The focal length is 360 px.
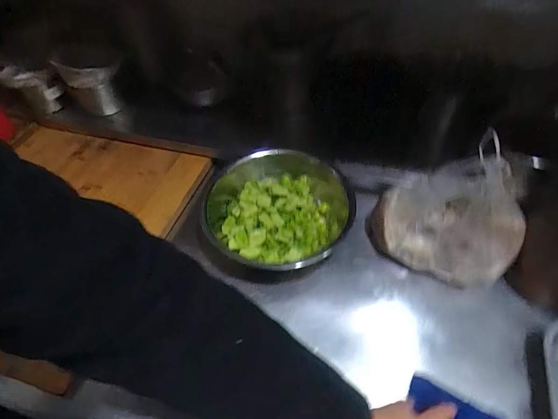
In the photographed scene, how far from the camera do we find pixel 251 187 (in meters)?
0.648

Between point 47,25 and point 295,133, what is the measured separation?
1.915 ft

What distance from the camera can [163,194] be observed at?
0.771 meters

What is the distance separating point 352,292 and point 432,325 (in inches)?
5.07

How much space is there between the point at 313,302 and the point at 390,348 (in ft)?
0.422

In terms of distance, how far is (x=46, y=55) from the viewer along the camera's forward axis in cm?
77.6

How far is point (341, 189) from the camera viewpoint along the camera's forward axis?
2.300 feet

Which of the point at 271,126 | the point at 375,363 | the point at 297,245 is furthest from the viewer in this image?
the point at 271,126

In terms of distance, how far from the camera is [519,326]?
534 mm

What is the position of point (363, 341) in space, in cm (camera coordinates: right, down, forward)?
(12.5, 19.5, 52.6)

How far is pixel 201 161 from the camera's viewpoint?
2.515ft

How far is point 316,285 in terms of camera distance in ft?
1.849

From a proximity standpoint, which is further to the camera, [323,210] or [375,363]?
[323,210]

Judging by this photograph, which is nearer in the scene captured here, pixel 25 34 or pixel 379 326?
pixel 379 326

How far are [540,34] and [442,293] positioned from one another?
485mm

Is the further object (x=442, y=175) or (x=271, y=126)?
(x=271, y=126)

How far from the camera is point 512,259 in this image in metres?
0.546

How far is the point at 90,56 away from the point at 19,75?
168 mm

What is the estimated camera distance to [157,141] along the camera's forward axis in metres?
0.796

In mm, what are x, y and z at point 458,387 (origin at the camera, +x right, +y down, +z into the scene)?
(255, 253, 503)

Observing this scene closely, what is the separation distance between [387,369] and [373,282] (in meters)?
0.127

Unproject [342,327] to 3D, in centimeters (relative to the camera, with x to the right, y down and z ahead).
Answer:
(9.6, 17.7, 53.5)

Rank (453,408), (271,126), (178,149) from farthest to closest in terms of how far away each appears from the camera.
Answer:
(271,126) > (178,149) > (453,408)
